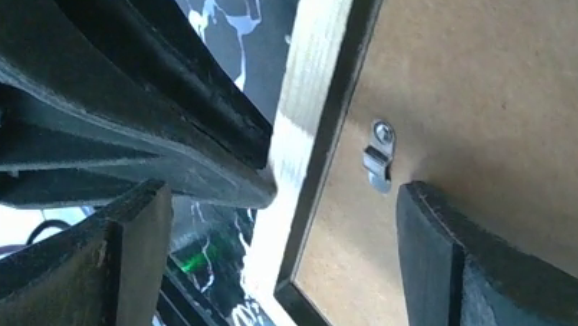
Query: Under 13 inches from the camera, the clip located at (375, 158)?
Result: Yes.
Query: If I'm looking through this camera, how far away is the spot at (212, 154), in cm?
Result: 16.7 centimetres.
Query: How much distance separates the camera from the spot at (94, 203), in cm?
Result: 18.2 centimetres.
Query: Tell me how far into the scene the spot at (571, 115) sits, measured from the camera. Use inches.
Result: 4.3 inches.
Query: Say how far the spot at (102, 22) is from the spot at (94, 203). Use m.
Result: 0.055 metres.
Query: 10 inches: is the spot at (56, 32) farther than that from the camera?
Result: No.
